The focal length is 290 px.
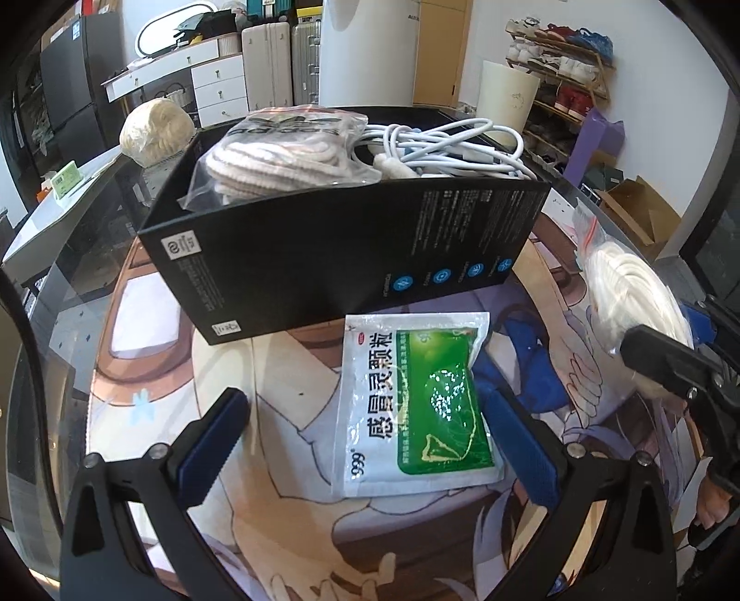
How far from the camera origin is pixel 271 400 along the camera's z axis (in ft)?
0.378

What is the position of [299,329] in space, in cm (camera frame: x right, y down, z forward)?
(-3.4, 1.1, 13.8)

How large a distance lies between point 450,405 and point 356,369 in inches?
1.76

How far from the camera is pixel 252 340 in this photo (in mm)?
132

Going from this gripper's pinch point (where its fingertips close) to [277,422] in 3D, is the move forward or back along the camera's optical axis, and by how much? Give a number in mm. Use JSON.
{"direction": "back", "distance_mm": 21}

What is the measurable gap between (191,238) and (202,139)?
107mm

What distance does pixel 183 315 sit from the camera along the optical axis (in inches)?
5.42

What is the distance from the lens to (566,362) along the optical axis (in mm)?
134

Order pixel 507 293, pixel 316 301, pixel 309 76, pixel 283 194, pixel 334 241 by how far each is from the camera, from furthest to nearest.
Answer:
1. pixel 309 76
2. pixel 507 293
3. pixel 316 301
4. pixel 334 241
5. pixel 283 194

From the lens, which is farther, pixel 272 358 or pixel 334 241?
pixel 272 358

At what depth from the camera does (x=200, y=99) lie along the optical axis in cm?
122.2

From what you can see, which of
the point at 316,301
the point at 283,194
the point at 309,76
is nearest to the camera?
the point at 283,194

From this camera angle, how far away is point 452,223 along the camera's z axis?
0.109 metres

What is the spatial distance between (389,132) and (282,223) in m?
0.091

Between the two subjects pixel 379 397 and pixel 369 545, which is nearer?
pixel 369 545

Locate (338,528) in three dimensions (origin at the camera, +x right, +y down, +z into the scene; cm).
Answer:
(-1.1, 8.5, 8.4)

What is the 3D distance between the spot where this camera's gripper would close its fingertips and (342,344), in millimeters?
21

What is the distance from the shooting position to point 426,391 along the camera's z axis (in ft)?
0.380

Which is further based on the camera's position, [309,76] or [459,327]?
[309,76]

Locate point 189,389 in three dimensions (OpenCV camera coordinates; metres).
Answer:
(-0.086, 0.040, 0.113)

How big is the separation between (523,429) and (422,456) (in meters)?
0.043

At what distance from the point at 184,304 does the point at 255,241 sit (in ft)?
0.144

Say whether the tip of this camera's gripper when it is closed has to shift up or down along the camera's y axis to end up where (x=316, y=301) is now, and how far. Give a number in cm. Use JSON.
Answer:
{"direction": "up", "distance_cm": 3.7}

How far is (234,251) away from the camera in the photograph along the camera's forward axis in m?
0.089

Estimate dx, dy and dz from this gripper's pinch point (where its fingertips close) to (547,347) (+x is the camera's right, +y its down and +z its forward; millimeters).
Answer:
(104, -11, 9)

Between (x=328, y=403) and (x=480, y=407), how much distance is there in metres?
0.066

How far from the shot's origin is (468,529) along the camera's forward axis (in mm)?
84
